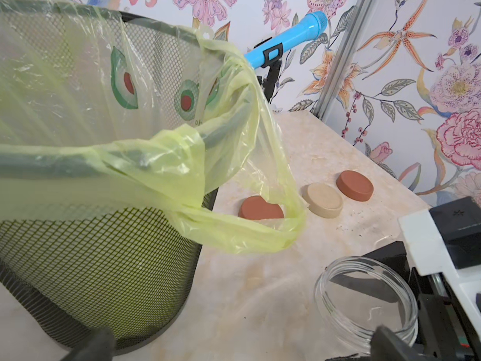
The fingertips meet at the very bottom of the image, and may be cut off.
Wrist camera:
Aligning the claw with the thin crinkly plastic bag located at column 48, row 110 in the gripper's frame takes 19 cm to the left and 4 cm up.
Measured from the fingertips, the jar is 17 cm away.
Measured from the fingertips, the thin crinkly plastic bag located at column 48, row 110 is 28 cm away.
